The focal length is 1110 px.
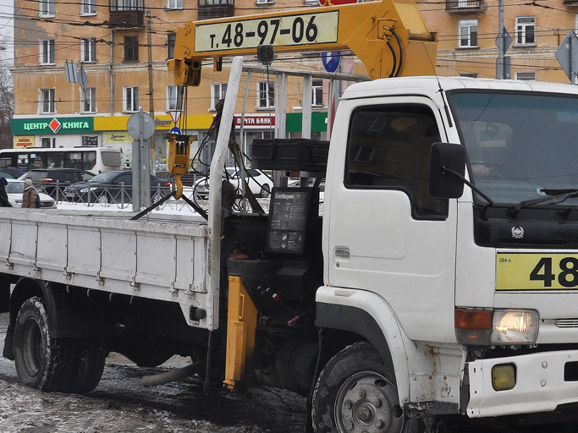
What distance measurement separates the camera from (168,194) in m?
8.36

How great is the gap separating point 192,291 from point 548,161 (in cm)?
251

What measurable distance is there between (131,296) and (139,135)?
13.0 meters

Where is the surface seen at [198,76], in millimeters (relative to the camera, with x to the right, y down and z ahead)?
(-716, -1110, 8846)

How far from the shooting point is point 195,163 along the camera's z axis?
788cm

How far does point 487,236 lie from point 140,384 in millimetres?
5206

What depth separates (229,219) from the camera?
697 cm

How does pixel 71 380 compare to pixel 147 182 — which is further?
pixel 147 182

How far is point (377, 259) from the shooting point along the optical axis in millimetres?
5909

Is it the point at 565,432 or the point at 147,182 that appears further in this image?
the point at 147,182

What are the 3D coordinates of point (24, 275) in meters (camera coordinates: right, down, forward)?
(-2.13, 0.47, 9.18)

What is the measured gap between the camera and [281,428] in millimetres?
7806

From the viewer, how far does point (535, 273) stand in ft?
17.6

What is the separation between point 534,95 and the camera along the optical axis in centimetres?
589

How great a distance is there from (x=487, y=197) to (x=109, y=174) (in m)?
40.4

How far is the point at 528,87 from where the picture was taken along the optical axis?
5.93m

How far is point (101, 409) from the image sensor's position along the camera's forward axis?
831cm

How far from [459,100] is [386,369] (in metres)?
1.46

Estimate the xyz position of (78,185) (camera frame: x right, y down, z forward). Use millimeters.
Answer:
(-8011, -1188, 43021)

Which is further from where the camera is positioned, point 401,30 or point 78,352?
point 78,352

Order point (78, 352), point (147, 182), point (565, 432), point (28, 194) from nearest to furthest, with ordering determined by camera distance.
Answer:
point (565, 432) → point (78, 352) → point (147, 182) → point (28, 194)

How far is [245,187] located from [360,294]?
1537mm

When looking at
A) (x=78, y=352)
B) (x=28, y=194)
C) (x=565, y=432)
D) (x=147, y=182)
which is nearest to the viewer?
(x=565, y=432)
